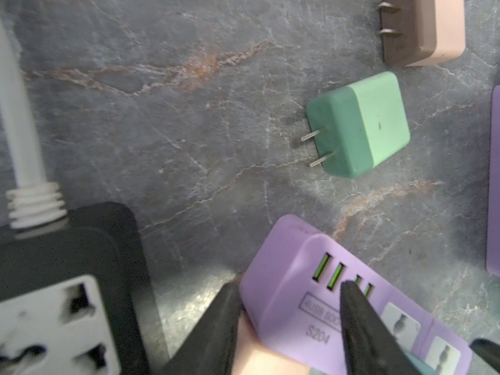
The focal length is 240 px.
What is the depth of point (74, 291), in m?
0.073
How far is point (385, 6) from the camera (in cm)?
14.0
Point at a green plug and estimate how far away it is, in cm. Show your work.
Location: (359, 133)
Opposite edges: (315, 144), (404, 112)
Apparent size = √((404 - 315)² + (144 - 112)²) = 95 px
Physical size ≈ 5.0 cm
Distance = focal length × physical size / apparent size = 240 × 5.0 / 95 = 12.6 cm
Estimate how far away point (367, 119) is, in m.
0.116
